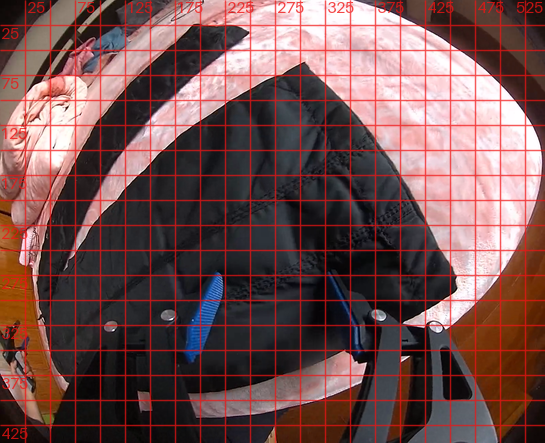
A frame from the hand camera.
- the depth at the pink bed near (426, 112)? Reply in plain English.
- Roughly 11.5 cm.
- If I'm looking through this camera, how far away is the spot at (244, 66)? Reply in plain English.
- Approximately 18.6 cm.
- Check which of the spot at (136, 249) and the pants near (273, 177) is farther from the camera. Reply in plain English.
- The spot at (136, 249), I'd say.
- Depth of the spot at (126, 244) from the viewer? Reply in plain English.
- I'd say 16.3 cm.
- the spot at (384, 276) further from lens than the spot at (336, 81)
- No.
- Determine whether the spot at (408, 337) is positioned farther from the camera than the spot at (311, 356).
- No.
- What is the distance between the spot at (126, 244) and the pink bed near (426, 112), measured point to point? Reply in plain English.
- That's roughly 28.6 cm.
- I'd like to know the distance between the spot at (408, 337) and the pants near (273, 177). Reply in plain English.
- Straight line: 11.5 cm.
